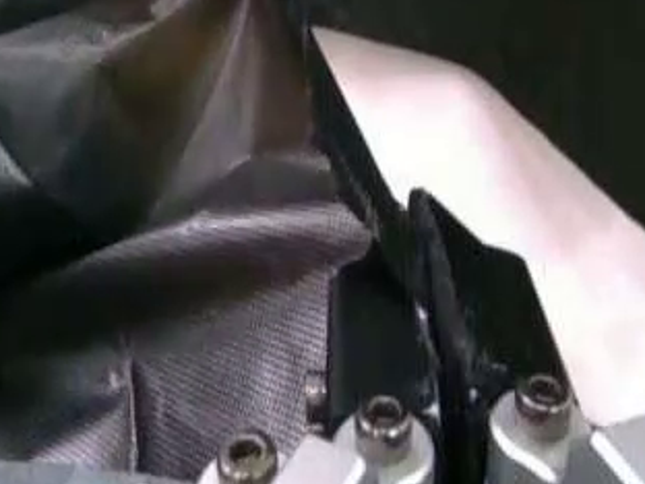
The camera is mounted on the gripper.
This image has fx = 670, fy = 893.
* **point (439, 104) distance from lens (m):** 0.403
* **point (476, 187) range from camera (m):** 0.418
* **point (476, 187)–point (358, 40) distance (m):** 0.100
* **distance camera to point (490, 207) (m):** 0.420
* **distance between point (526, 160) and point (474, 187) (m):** 0.035
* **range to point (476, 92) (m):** 0.391
